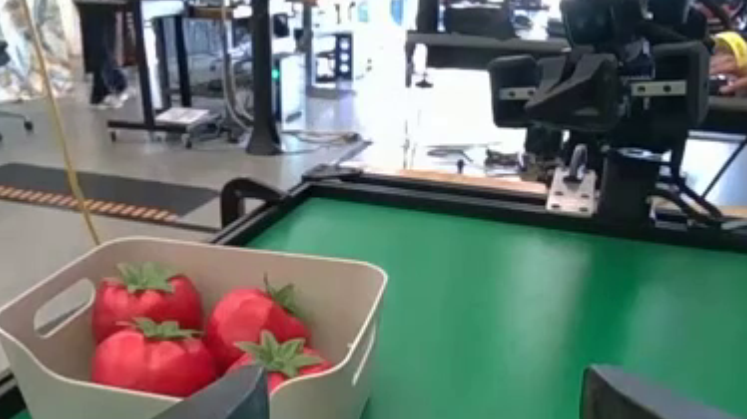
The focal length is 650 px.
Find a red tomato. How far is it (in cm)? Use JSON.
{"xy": [152, 294], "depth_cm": 40.0}
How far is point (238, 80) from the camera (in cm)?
463.3
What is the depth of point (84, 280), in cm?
40.9
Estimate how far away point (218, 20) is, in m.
4.295
